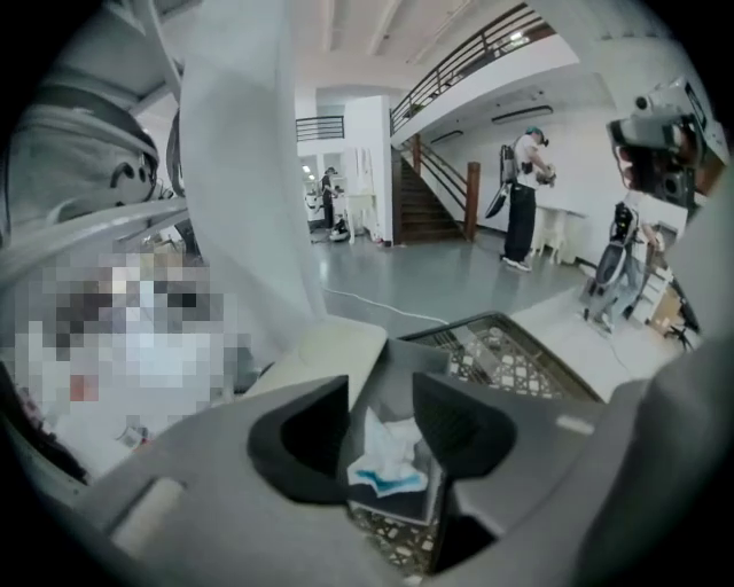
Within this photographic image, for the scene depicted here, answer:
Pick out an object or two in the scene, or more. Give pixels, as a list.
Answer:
- lattice-topped table (522, 361)
- small dark box (392, 507)
- staircase (430, 208)

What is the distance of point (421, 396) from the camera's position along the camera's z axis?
0.101 meters

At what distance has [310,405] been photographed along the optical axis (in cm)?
7.4

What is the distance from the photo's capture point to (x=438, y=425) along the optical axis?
0.088 metres

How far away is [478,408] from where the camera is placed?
0.062 m

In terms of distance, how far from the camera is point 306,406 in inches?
2.84
